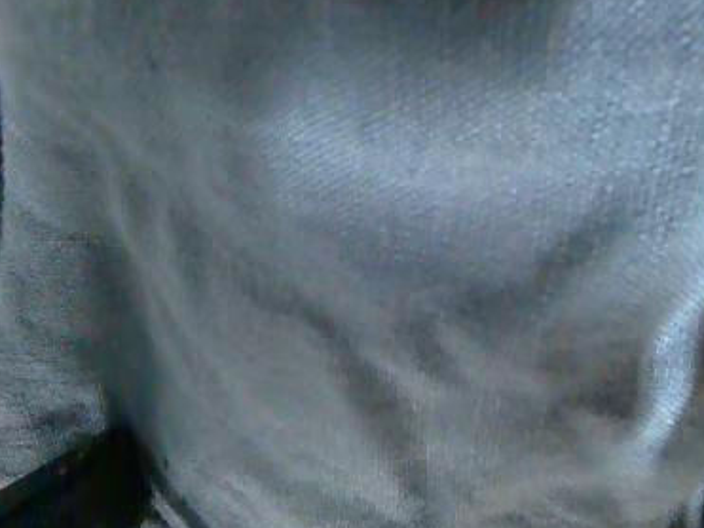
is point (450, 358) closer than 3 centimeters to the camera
no

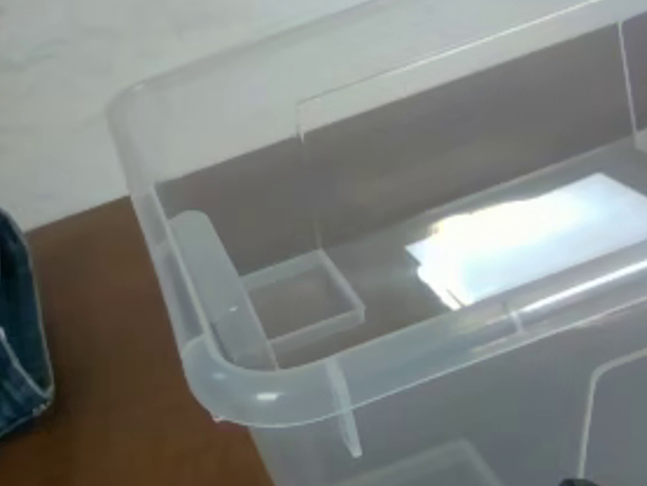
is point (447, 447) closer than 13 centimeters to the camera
no

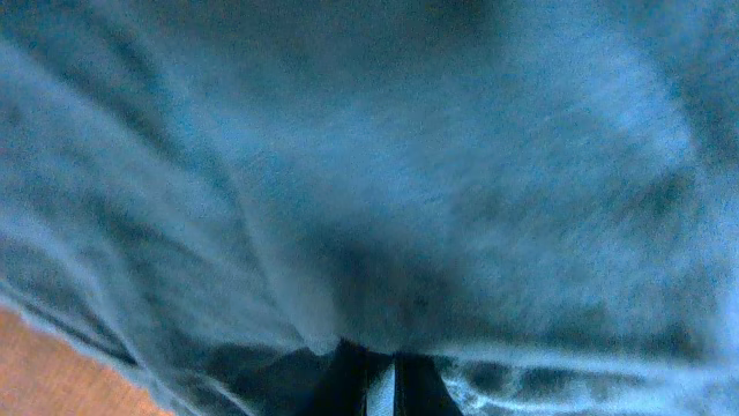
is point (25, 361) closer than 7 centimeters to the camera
no

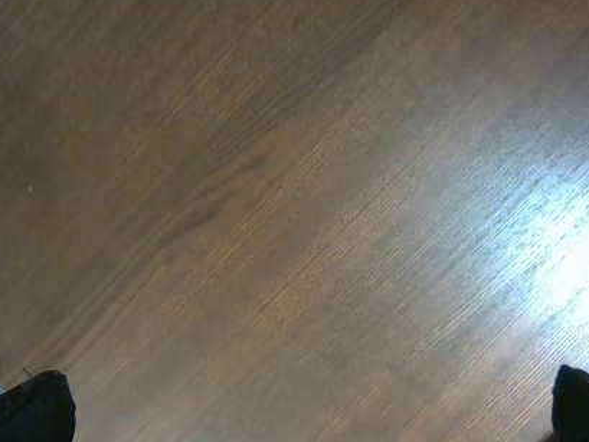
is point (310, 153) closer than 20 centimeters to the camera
no

